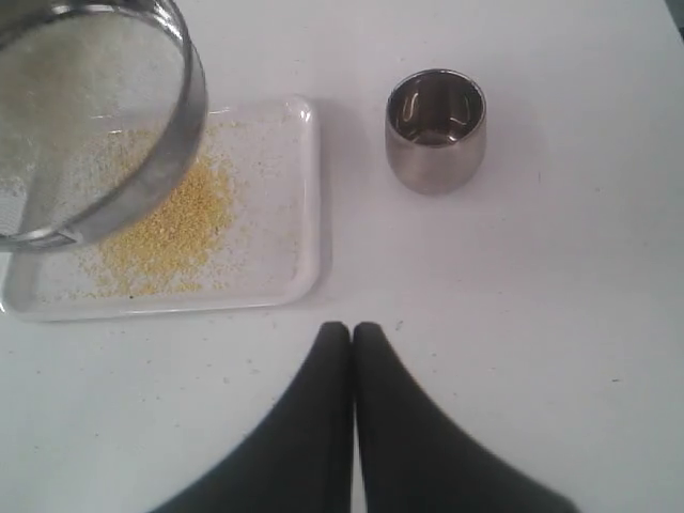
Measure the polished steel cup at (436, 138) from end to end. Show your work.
Physical size ≈ 9.2 cm
Edge pixels: (436, 70), (436, 193)
Size in pixels = 193 - 70 = 123 px
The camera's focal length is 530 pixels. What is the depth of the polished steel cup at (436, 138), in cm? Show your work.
Depth = focal length × physical size / size in pixels = 530 × 9.2 / 123 = 39.6 cm
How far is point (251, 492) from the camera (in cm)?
6.2
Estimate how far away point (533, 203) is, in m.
0.41
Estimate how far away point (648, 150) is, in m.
0.42
